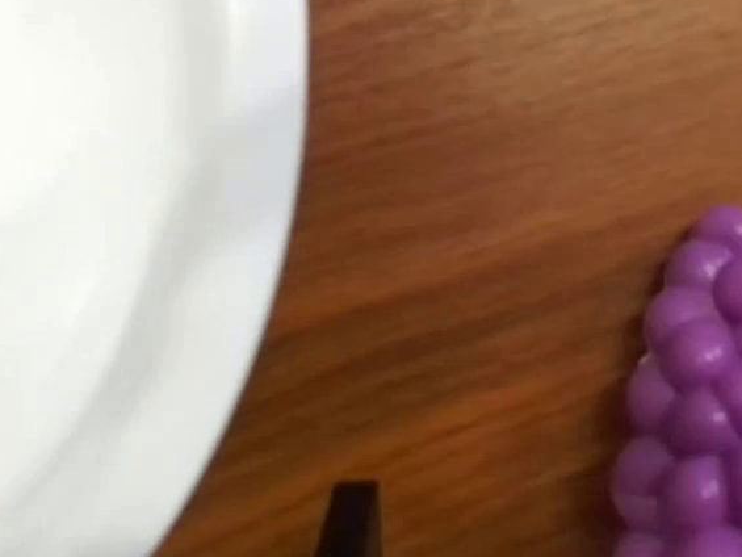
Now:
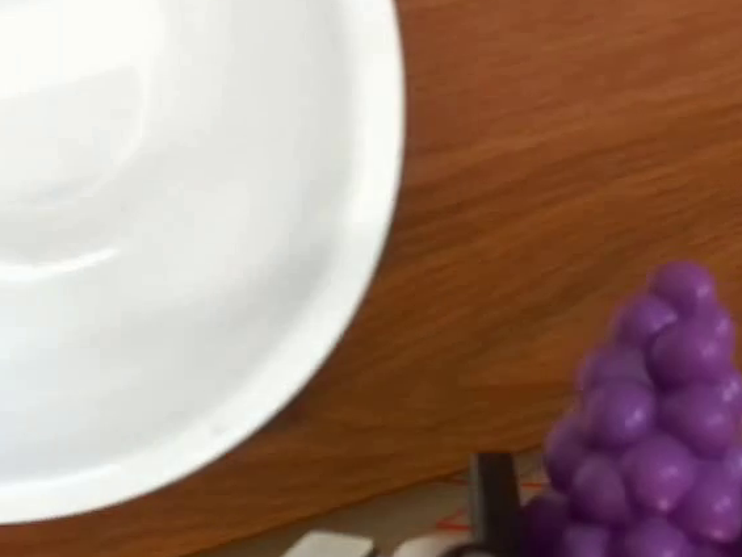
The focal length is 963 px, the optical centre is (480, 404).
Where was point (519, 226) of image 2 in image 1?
[592, 361]
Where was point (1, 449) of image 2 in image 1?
out of view
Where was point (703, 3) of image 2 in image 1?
out of view
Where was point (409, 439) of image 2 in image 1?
out of view
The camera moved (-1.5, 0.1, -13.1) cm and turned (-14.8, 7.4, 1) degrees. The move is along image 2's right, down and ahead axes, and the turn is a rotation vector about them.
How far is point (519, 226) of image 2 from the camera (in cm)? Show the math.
In image 1: (592, 361)
Lens distortion: small
With the camera's turn undone = (592, 361) rotated by (14.8, -7.4, -1) degrees = (466, 103)
Shift in y = 103 - 226 = -123 px
Pixels from centre = 103 - 404 = -301 px
Depth = (focal length × move down - pixels from centre × move ahead) / shift = (963 × 0.1 - (-301) × (-13.1)) / (-123) = (96.3 - 3943.1) / (-123) = -3846.8 / (-123) = 31.3 cm
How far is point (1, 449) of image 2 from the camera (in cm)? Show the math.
In image 1: out of view, so can't triangulate
Estimated depth ≈ 26.6 cm
